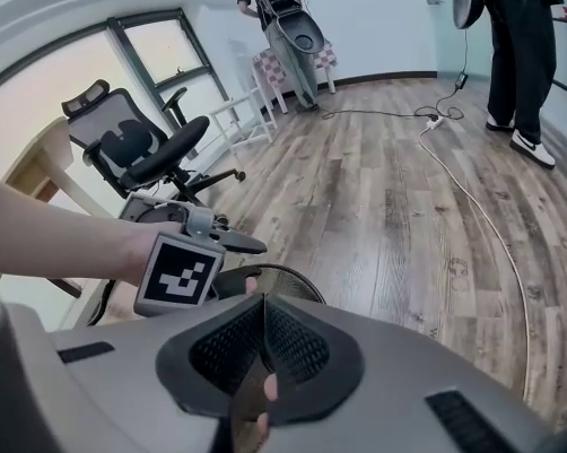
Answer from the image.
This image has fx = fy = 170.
Prompt: How distant is the spot at (359, 171) from the black office chair seen at (136, 148) in mm?
Response: 1277 mm

Prompt: Does the spot at (174, 325) or the black office chair seen at (136, 148) sit farther from the camera?
Response: The black office chair seen at (136, 148)

Prompt: Can you tell how far the spot at (122, 264) is from the camera in mm?
Response: 108 mm

